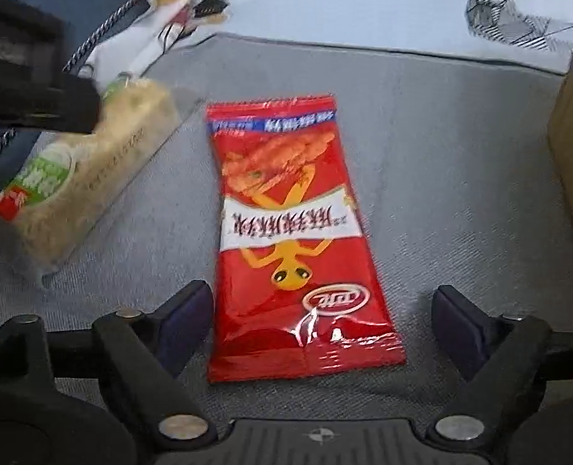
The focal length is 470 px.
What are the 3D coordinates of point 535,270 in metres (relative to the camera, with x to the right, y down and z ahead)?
(0.100, 0.017, 0.170)

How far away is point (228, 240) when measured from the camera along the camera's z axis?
0.601ft

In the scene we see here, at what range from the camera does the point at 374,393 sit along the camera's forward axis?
0.15 m

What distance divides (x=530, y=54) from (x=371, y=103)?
0.12 m

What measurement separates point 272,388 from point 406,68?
199mm

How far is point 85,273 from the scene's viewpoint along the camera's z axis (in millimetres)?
191

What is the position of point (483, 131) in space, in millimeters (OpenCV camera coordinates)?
(101, -51, 221)

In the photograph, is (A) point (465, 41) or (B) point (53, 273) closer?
(B) point (53, 273)

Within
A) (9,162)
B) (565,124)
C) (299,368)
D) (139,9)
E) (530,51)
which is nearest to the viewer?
(299,368)

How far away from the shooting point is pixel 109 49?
0.28 m

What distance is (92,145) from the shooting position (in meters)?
0.21

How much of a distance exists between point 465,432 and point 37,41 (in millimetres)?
88

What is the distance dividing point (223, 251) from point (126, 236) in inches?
2.07

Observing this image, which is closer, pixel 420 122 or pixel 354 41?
pixel 420 122

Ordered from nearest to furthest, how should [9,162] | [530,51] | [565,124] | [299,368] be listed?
1. [299,368]
2. [565,124]
3. [9,162]
4. [530,51]

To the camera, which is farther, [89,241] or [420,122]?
[420,122]

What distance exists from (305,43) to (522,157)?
15.7cm

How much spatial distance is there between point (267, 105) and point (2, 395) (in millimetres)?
200

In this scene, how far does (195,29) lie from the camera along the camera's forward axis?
32.2 centimetres

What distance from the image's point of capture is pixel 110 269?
0.19 m

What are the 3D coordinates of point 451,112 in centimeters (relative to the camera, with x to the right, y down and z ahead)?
(8.8, -6.3, 23.2)

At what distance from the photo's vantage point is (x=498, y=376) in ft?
0.23

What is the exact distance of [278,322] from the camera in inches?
6.31
